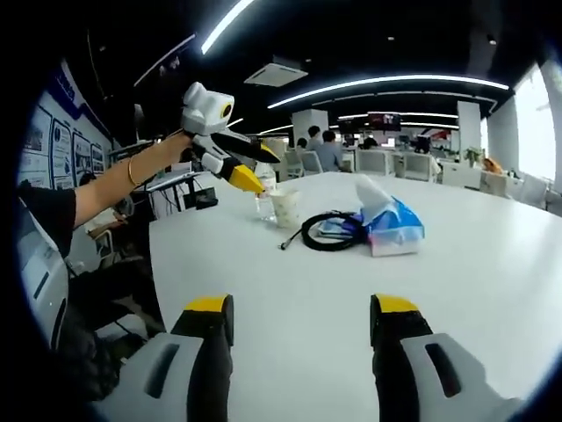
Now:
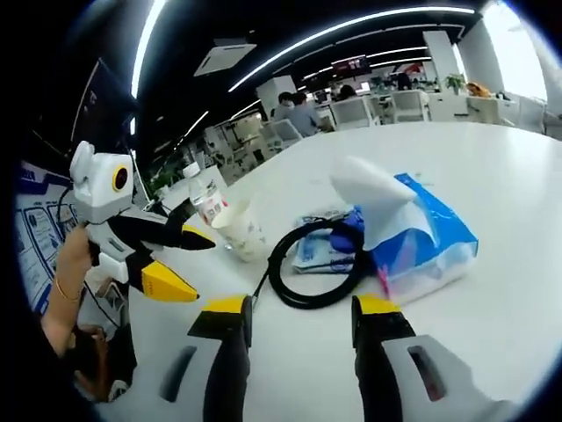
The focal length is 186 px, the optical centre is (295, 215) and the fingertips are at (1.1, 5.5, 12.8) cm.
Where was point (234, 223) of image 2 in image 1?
[286, 197]
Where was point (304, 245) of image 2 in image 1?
[325, 224]
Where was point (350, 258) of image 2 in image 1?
[352, 233]
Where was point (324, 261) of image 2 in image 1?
[337, 232]
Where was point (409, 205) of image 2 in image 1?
[390, 203]
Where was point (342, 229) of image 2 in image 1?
[349, 220]
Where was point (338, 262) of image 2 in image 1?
[345, 234]
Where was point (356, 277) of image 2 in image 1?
[354, 242]
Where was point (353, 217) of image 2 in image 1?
[357, 215]
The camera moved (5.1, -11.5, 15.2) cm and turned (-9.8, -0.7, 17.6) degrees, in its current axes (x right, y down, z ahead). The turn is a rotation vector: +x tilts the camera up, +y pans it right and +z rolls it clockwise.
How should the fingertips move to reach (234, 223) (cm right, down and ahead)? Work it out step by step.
Match in image 1: (286, 197)
Lens distortion: small
Without the rotation = (286, 197) rotated by (9.8, 0.7, -17.6) degrees = (278, 168)
Shift in y = 168 - 223 = -55 px
Pixels from centre = 168 - 215 = -47 px
Depth = (focal length * move down - pixels from centre * move ahead) / shift = (186 * (-11.5) - (-47) * 15.2) / (-55) = (-2139 - (-714.4)) / (-55) = -1424.6 / (-55) = 25.9 cm
Right of the camera ~ -8.8 cm
Down from the camera ~ 1.2 cm
From the fingertips = (right, down, depth) - fingertips = (-8.8, 1.2, 25.9) - (1.1, 5.5, 12.8) = (-9.9, -4.3, 13.1) cm
Is that point where the fingertips would close? no
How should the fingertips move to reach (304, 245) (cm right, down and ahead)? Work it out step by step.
Match in image 1: (325, 224)
Lens distortion: small
Without the rotation = (325, 224) rotated by (9.8, 0.7, -17.6) degrees = (324, 183)
Shift in y = 183 - 245 = -62 px
Pixels from centre = 183 - 215 = -32 px
Depth = (focal length * move down - pixels from centre * move ahead) / shift = (186 * (-11.5) - (-32) * 15.2) / (-62) = (-2139 - (-486.4)) / (-62) = -1652.6 / (-62) = 26.7 cm
Right of the camera = (x - centre x) * depth / focal length = (304 - 295) * 26.7 / 186 = 1.3 cm
Down from the camera = (y - centre y) * depth / focal length = (245 - 215) * 26.7 / 186 = 4.3 cm
From the fingertips = (right, down, depth) - fingertips = (1.3, 4.3, 26.7) - (1.1, 5.5, 12.8) = (0.2, -1.2, 13.9) cm
Is that point where the fingertips would close? no
